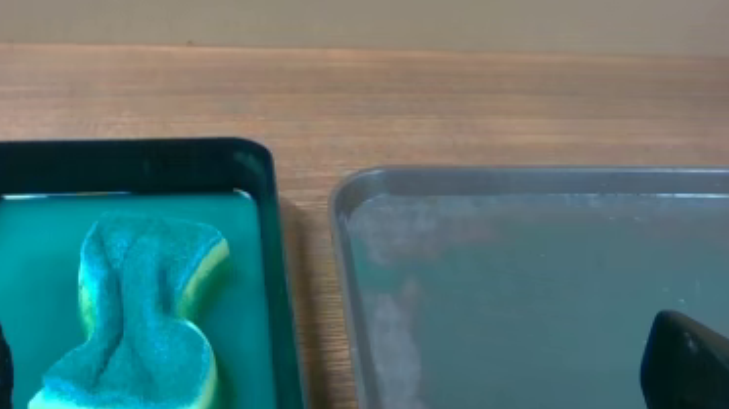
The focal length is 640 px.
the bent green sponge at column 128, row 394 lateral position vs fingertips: 7.7cm to the left
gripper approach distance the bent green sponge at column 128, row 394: 10.2cm
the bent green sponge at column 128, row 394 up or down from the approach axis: down
